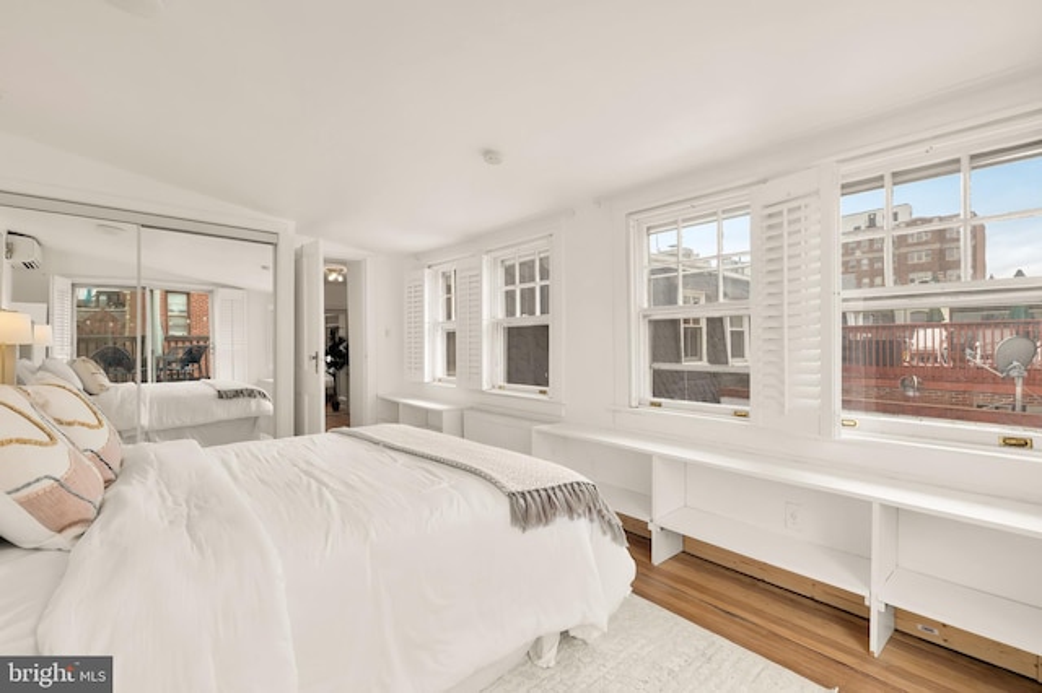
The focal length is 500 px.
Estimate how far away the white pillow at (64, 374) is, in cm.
322.1
